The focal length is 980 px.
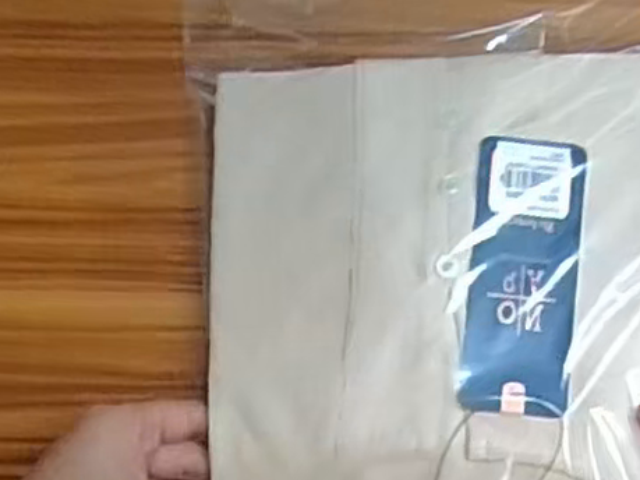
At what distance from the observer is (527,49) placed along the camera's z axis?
0.459 metres

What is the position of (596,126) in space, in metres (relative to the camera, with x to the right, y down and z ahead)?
(0.123, -0.051, 0.427)

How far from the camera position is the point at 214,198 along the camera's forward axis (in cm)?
44.9

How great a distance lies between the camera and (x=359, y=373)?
0.418 metres

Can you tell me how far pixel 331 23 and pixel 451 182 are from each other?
113 millimetres

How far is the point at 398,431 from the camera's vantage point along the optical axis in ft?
1.346

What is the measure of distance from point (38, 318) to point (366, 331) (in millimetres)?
161

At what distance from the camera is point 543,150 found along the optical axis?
422 millimetres

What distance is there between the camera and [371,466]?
16.20 inches

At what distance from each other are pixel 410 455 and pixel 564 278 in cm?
10.0

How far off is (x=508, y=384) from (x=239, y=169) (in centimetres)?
15.4

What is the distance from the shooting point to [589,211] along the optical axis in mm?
417

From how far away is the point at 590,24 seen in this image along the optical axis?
0.469 m

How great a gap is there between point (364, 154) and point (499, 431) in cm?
13.5

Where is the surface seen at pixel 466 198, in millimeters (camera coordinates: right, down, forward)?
(64, -18, 424)

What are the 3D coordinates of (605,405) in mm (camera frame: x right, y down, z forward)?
(120, 69, 396)

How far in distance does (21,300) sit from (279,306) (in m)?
0.131

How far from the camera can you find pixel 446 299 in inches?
16.33
